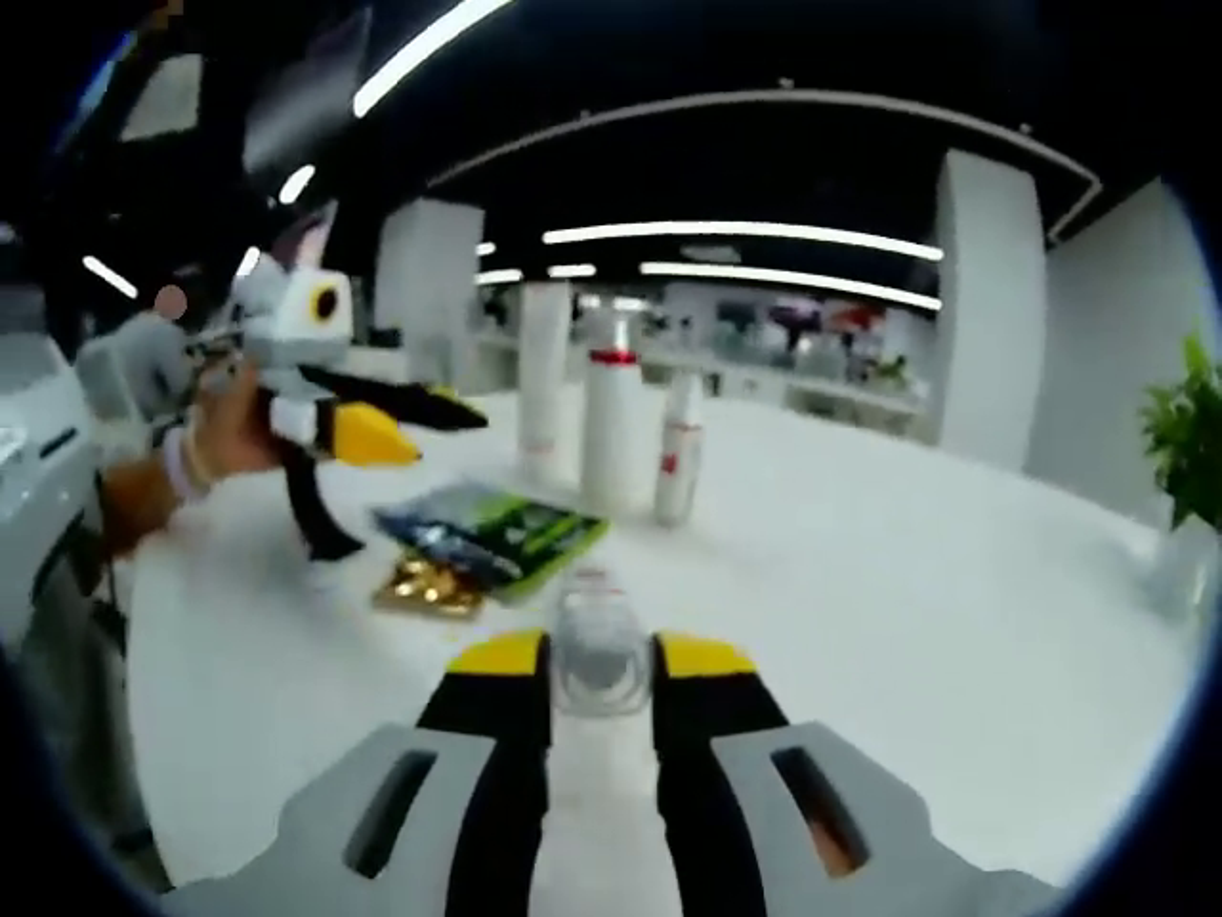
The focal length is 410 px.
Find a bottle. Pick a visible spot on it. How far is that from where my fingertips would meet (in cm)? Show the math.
Where the fingertips would meet: pixel (640, 625), depth ~ 12.8 cm
Bottle: pixel (613, 373), depth ~ 32.8 cm
Ahead = object depth - fingertip depth = 32.8 - 12.8 = 20.0 cm
Right of the fingertips ~ -0.5 cm
Down from the fingertips ~ -12.7 cm
Distance = sqrt(ahead**2 + right**2 + down**2) = sqrt(20.0**2 + (-0.5)**2 + (-12.7)**2) = 23.7 cm
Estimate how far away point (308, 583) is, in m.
0.195
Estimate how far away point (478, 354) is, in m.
3.688
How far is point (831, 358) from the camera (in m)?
2.974
